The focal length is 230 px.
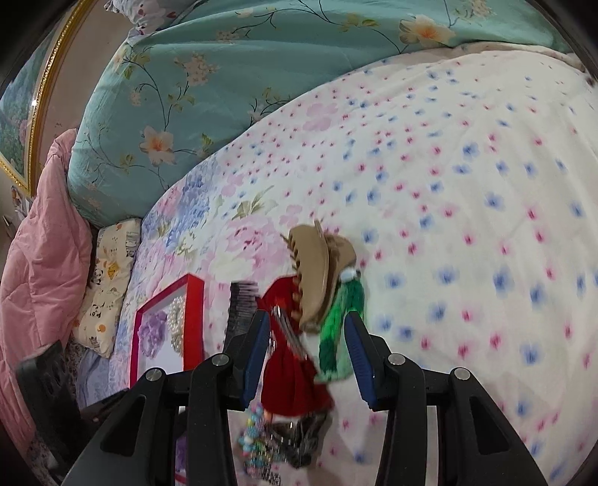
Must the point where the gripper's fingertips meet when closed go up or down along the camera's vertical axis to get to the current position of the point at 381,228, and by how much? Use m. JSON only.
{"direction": "up", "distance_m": 0.060}

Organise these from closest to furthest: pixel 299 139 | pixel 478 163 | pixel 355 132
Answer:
pixel 478 163 → pixel 355 132 → pixel 299 139

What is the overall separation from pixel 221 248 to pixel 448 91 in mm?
389

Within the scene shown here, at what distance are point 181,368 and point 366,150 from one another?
1.201ft

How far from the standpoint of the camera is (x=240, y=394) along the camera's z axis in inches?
2.57

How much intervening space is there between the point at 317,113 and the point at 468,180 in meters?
0.264

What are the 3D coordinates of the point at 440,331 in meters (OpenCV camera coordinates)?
(0.085, 0.046, 0.119)

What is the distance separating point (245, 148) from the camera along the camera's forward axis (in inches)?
14.66

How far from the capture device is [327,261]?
0.579ft

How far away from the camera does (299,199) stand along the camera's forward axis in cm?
28.4

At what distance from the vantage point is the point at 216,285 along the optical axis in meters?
0.282

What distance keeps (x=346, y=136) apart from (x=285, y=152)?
109 mm

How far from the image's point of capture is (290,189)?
11.92 inches

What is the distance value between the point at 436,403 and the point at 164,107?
0.535m

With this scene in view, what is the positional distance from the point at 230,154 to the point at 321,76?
0.222 meters

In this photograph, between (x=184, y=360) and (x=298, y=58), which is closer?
(x=184, y=360)

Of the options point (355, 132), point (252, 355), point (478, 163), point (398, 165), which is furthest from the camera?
point (355, 132)

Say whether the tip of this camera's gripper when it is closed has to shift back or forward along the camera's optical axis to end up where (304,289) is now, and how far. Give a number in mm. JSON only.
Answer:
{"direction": "forward", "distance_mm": 54}

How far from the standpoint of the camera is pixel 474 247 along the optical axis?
0.126 metres

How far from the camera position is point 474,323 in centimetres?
10.6

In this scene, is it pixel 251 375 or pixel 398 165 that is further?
pixel 398 165

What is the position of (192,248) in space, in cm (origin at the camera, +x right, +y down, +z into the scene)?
(-19.4, -1.3, 36.8)

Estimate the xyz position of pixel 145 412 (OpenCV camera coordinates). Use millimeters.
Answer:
(-49, 48, 46)

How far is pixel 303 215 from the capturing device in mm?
268

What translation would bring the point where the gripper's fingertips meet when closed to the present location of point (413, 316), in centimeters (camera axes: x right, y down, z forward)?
(7.2, 0.3, 0.7)

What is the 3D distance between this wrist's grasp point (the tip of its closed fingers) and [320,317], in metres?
0.046
